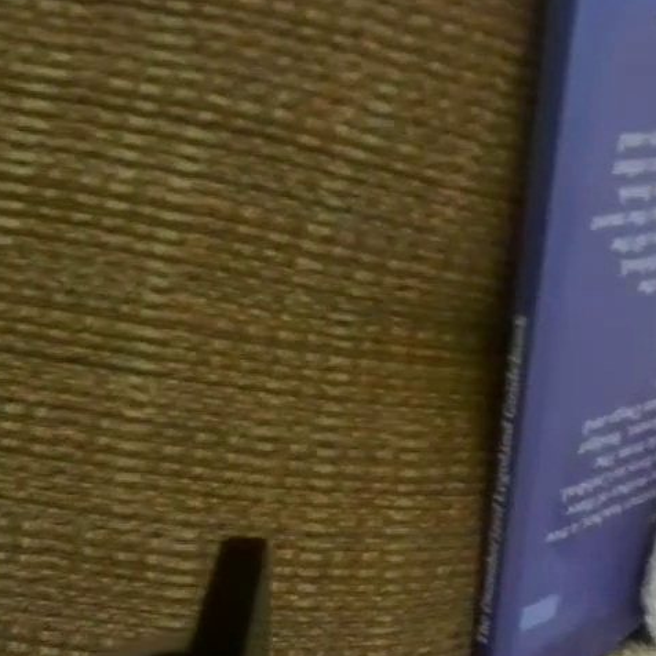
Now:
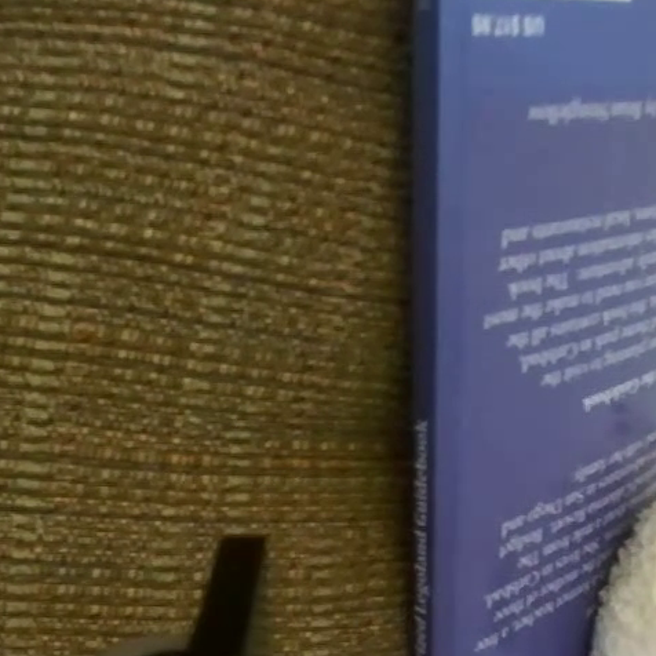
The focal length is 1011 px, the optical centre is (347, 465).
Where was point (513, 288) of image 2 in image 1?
[623, 193]
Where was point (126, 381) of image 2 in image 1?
[244, 256]
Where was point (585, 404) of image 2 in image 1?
out of view
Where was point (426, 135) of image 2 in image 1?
[557, 34]
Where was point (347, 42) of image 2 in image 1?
out of view
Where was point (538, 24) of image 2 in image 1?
out of view
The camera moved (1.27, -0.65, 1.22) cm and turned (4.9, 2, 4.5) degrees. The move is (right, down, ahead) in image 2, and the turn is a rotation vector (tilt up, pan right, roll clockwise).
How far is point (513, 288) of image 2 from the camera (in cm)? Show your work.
Same point in image 1: (623, 193)
Lens distortion: small
Corrected for the turn = (623, 193) rotated by (-4.9, -2, -4.5) degrees = (562, 267)
Parallax in x = 562 − 513 = 49 px
Pixels from centre = 562 − 347 = 215 px
Depth = (focal length × move right − pixels from centre × move ahead) / parallax = (1011 × 1.27 − 215 × 1.22) / 49 = (1283.97 − 262.3) / 49 = 1021.67 / 49 = 20.9 cm
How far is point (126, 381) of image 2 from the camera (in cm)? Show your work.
Same point in image 1: (244, 256)
Lens distortion: small
Corrected for the turn = (244, 256) rotated by (-4.9, -2, -4.5) degrees = (197, 354)
Parallax in x = 197 − 126 = 71 px
Pixels from centre = 197 − 347 = -150 px
Depth = (focal length × move right − pixels from centre × move ahead) / parallax = (1011 × 1.27 − (-150) × 1.22) / 71 = (1283.97 − (-183)) / 71 = 1466.97 / 71 = 20.7 cm
